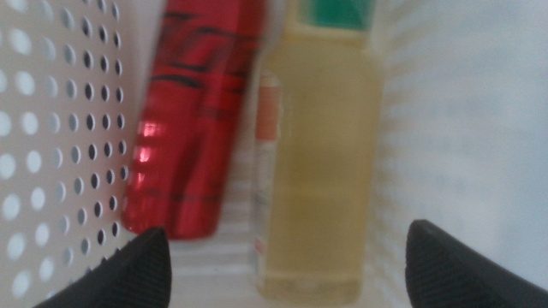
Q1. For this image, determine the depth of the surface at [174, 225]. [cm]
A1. 21.6

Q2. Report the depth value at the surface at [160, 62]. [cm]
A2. 21.3

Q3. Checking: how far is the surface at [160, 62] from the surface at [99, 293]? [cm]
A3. 15.6

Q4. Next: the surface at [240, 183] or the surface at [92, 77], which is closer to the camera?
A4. surface at [92, 77]

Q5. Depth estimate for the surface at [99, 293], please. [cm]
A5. 8.1

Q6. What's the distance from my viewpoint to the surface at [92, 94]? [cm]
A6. 20.5

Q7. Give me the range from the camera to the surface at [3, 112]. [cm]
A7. 15.2

